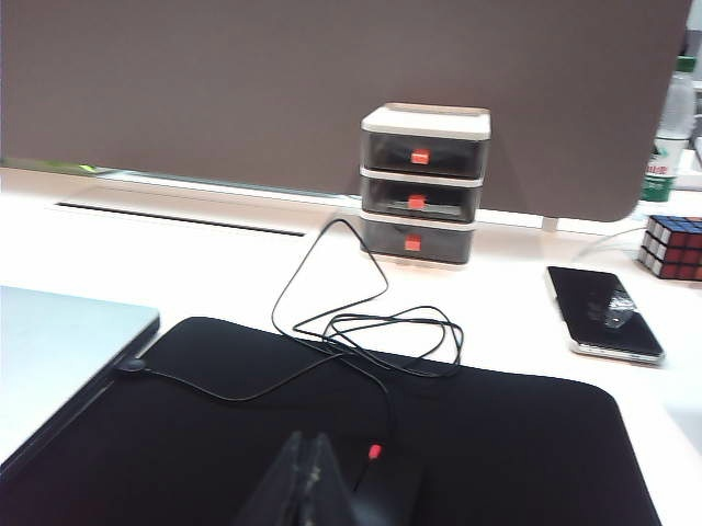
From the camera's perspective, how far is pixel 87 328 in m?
0.395

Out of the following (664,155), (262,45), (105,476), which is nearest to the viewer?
(105,476)

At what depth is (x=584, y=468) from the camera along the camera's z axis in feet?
1.001

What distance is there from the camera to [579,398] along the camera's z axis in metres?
0.365

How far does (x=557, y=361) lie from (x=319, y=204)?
444 mm

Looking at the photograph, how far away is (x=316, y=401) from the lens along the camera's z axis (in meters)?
0.349

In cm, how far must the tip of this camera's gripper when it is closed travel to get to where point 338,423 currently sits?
24.5

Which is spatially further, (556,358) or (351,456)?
(556,358)

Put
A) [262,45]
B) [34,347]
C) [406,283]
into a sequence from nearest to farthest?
[34,347]
[406,283]
[262,45]

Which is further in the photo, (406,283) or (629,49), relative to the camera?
(629,49)

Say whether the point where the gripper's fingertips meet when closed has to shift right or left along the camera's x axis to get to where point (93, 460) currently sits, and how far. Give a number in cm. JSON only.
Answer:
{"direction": "left", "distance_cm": 14.6}

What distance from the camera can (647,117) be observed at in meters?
0.599

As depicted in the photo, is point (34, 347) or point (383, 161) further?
point (383, 161)

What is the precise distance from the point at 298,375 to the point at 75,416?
0.149 m

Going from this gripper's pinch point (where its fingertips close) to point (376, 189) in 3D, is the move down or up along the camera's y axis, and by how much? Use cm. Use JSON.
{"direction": "up", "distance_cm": 11.7}

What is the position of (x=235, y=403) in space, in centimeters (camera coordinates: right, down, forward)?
(-8.4, 9.8, 34.4)

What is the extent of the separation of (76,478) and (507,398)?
0.279 m

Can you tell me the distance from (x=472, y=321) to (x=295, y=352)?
0.554 ft

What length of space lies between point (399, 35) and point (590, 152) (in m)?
0.281

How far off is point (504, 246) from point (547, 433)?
1.099 feet

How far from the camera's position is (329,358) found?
39.0cm

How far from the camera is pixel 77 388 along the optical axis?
0.332 m

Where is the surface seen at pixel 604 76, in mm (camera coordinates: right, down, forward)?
(292, -218, 590)

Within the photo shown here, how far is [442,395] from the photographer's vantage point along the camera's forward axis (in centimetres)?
36.1

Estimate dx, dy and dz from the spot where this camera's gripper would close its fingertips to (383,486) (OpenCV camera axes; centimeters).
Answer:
(2.3, 8.5, 17.7)

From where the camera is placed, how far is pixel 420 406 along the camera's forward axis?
350mm

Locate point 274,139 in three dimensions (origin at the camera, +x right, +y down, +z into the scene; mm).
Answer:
(-119, -176, 722)
